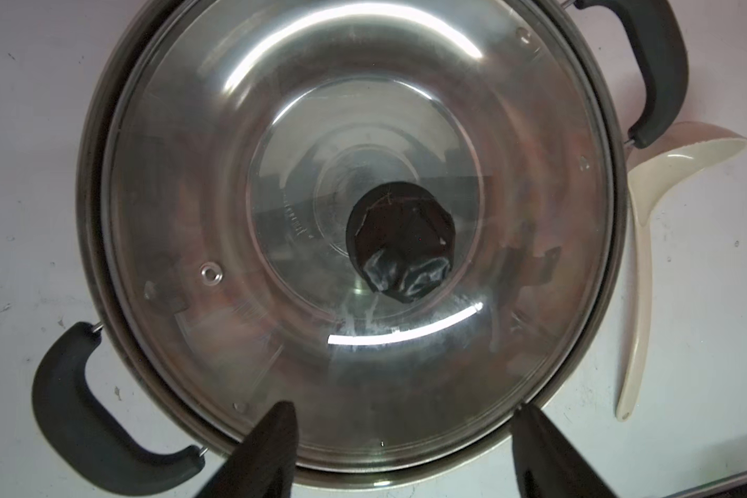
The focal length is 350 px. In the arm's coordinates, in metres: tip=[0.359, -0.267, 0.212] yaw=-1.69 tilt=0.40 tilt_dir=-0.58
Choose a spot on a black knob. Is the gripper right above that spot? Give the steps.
Black knob: at (399, 241)
Where the gripper would land: (361, 261)
Error right in the image ≈ 0.005 m
Error up in the image ≈ 0.041 m
Image right, in the arm's axes = (cos(yaw), sin(yaw)) = (cos(-1.69), sin(-1.69)) = (-0.119, -0.993)
Image up, in the arm's axes = (-sin(yaw), cos(yaw)) = (0.993, -0.119)
Move = error right × image right + error up × image up = 0.005 × (-0.119, -0.993) + 0.041 × (0.993, -0.119) = (0.040, -0.010) m
Target = tip + move = (0.359, -0.267) + (0.040, -0.010) = (0.399, -0.277) m
Distance to move = √(0.040² + (-0.010)²) = 0.041 m
Lined up (within 0.02 m)? 0.041 ≥ 0.02, so no
